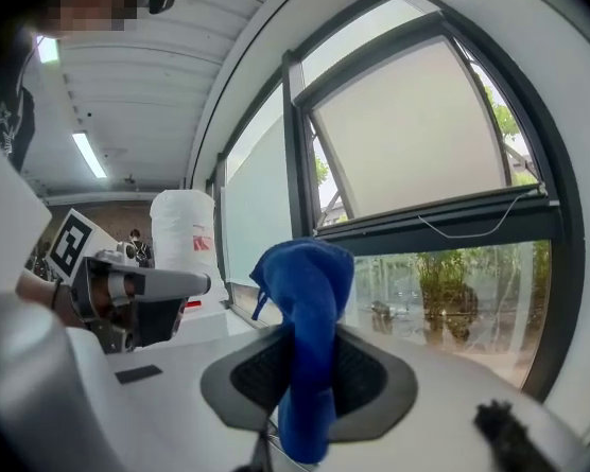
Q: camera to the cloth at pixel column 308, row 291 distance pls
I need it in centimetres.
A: 8.6
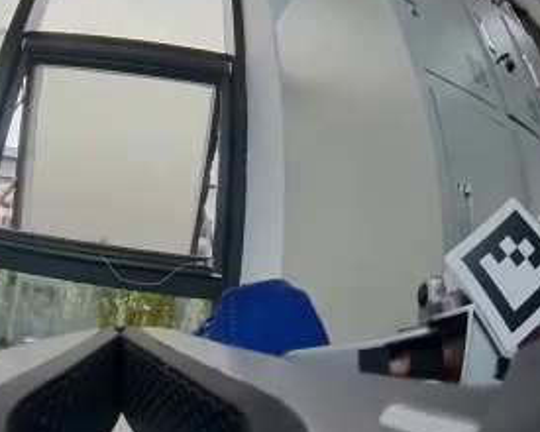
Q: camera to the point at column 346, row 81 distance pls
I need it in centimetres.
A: 63.4
